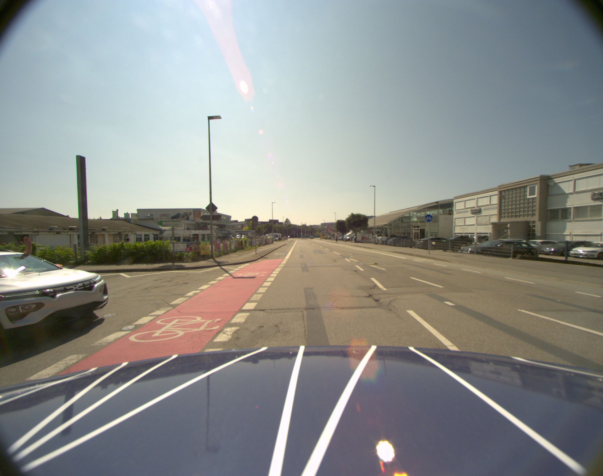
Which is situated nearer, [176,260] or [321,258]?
[176,260]

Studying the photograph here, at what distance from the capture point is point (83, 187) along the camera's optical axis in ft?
39.9

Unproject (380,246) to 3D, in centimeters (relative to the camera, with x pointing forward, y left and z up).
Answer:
(2796, -1021, -81)

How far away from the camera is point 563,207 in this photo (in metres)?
24.1

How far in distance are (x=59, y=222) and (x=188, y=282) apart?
41175 millimetres

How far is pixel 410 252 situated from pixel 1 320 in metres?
21.5

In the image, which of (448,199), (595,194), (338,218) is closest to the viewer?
(595,194)

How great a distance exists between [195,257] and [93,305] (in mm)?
8840

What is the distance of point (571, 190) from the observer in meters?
23.5

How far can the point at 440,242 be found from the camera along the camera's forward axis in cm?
1822

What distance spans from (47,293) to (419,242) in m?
26.6

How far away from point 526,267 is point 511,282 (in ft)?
13.6

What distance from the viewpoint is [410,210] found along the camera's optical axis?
158 feet

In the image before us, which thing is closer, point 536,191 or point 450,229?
point 536,191

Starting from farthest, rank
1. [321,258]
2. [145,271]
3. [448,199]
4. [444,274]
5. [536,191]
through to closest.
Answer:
[448,199]
[536,191]
[321,258]
[145,271]
[444,274]

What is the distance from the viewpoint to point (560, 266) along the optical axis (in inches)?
436

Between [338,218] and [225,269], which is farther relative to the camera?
[338,218]

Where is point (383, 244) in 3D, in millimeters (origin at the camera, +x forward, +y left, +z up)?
(30663, -11647, -607)

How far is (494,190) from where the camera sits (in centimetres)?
3265

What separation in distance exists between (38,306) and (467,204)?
48965 mm

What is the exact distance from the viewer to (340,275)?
8.74m

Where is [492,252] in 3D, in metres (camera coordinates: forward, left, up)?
(13.29, -11.93, -0.77)

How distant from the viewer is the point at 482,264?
1171 cm
